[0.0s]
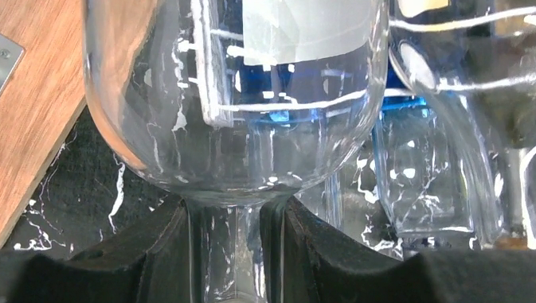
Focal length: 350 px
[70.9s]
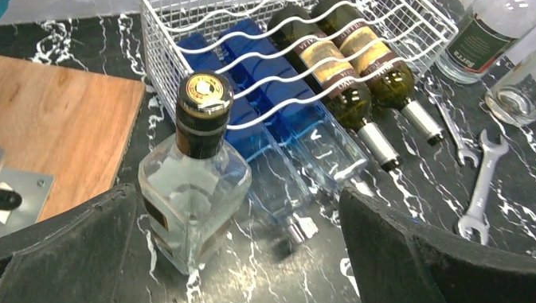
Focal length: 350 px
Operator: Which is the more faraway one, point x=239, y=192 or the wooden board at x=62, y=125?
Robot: The wooden board at x=62, y=125
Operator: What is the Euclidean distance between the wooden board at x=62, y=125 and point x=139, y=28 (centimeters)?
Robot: 22.6 centimeters
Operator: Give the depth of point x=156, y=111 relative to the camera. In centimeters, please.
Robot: 48.5 centimeters
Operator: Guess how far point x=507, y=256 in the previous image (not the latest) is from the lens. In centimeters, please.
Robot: 3.6 centimeters
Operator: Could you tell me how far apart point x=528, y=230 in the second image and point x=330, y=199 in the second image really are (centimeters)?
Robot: 29.8 centimeters
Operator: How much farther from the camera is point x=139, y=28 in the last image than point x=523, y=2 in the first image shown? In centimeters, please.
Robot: 38.4 centimeters
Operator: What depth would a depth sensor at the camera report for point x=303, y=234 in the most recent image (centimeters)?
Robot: 37.7 centimeters
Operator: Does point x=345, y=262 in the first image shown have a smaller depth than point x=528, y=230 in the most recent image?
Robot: Yes
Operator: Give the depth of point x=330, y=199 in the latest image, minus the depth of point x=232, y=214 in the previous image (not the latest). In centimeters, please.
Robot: 36.8 centimeters
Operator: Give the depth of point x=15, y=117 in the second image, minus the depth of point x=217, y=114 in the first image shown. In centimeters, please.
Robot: 32.4 centimeters
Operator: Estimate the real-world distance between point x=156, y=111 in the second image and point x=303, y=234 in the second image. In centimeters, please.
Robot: 26.9 centimeters
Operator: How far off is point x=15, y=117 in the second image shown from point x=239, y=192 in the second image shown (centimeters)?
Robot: 35.3 centimeters
